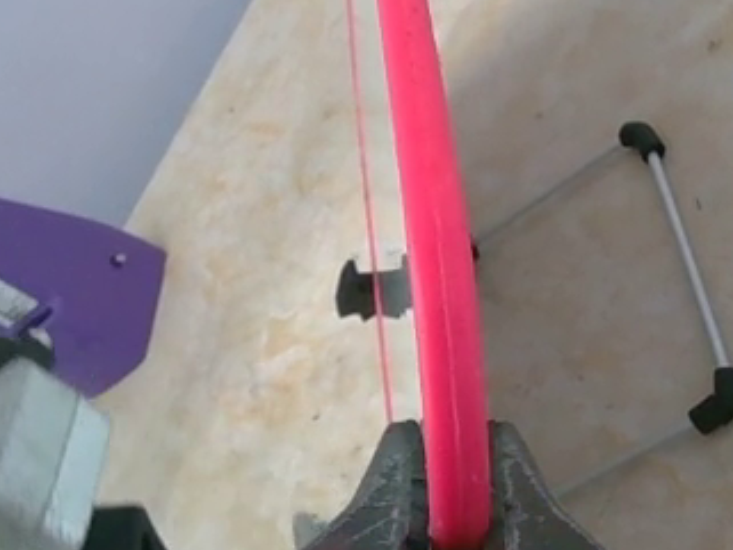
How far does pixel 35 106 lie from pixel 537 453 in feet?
2.071

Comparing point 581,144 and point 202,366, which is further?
point 202,366

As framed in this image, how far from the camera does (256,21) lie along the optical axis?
33.97 inches

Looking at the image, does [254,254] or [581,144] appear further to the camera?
[254,254]

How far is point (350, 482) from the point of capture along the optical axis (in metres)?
0.476

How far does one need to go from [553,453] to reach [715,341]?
80mm

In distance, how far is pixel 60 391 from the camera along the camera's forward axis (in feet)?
0.683

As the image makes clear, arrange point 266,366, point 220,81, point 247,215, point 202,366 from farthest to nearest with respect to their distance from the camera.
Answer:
point 220,81, point 247,215, point 202,366, point 266,366

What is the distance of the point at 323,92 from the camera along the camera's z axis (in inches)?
27.51

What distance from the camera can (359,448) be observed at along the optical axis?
48.3 centimetres

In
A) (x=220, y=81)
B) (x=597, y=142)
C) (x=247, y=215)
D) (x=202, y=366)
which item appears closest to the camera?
(x=597, y=142)

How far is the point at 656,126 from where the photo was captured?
1.401 ft

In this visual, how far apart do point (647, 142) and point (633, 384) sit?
0.113 metres

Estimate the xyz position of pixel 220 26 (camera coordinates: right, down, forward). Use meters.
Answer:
(-0.131, -0.230, 0.946)

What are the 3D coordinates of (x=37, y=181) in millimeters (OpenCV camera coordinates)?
(-276, -79, 885)

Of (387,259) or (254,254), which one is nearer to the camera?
(387,259)

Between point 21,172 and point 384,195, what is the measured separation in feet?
1.402

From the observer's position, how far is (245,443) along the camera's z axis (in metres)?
0.566

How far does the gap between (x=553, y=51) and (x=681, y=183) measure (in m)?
0.142

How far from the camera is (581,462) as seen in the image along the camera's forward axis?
0.374 metres

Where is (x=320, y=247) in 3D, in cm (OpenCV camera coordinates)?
(-2.5, -1.6, 60.3)

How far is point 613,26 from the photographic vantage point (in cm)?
48.4

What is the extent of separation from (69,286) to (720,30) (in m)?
0.474
